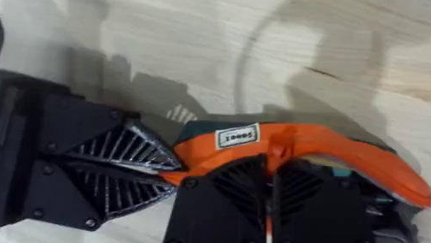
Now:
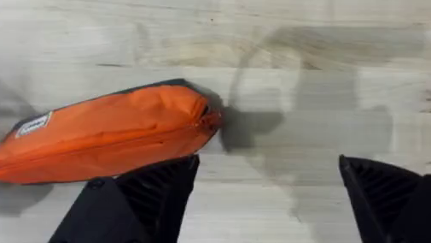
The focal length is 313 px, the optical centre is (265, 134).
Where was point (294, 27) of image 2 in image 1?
out of view
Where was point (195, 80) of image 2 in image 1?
[418, 116]
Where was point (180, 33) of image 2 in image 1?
[423, 57]
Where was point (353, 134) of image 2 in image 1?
out of view
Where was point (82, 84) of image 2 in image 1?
[281, 85]
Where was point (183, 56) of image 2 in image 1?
[415, 85]
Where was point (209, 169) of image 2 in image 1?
hidden
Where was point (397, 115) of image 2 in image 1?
out of view
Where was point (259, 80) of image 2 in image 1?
out of view
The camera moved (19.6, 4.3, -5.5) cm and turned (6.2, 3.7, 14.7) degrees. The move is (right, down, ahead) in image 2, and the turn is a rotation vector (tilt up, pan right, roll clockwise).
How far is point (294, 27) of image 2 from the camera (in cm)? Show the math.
Match in image 1: out of view, so can't triangulate
Depth by eye: about 34.1 cm
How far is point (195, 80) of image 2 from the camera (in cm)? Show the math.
Match in image 1: (418, 116)
Lens distortion: small
Corrected for the turn = (418, 116) rotated by (-6.2, -3.7, -14.7) degrees = (388, 115)
Parallax in x = 388 - 195 = 193 px
Pixels from centre = 388 - 265 = 123 px
Depth = (focal length * move right - pixels from centre * move ahead) / parallax = (313 * 19.6 - 123 * (-5.5)) / 193 = (6134.8 - (-676.5)) / 193 = 6811.3 / 193 = 35.3 cm
